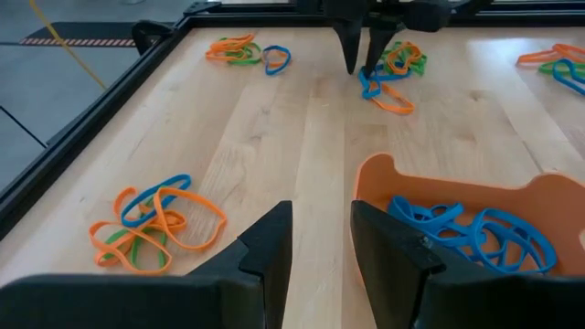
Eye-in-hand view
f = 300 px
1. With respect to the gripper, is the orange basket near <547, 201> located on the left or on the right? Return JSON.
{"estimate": "right"}
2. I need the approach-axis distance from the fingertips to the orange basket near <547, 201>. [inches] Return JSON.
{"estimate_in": 4}
